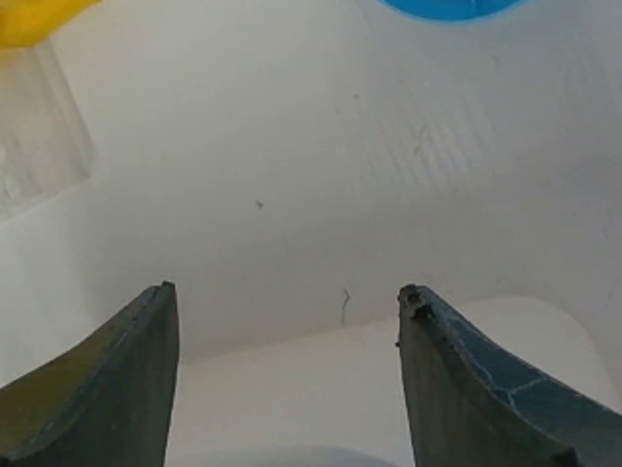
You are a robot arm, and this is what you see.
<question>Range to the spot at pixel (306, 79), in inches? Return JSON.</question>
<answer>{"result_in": 12.6}</answer>
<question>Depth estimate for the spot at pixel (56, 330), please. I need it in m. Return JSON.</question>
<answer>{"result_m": 0.437}</answer>
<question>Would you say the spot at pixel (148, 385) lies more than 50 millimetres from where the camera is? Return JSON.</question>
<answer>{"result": true}</answer>
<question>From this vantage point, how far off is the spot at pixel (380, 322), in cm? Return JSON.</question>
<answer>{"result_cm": 33.3}</answer>
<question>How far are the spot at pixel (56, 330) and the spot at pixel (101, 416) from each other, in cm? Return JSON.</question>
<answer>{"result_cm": 37.1}</answer>
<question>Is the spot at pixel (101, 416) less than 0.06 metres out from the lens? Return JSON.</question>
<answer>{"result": false}</answer>
